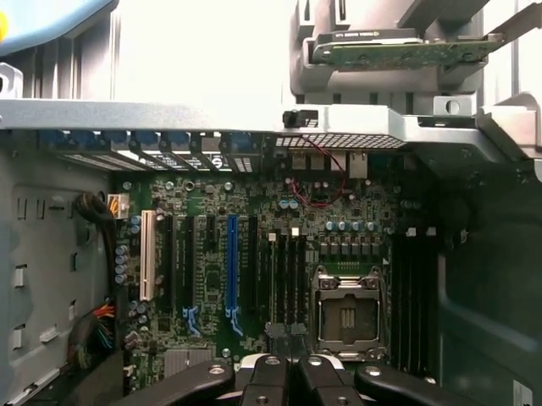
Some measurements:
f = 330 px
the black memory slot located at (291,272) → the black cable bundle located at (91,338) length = 187 mm
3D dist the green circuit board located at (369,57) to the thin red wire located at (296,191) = 139 mm
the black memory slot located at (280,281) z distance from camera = 332 mm
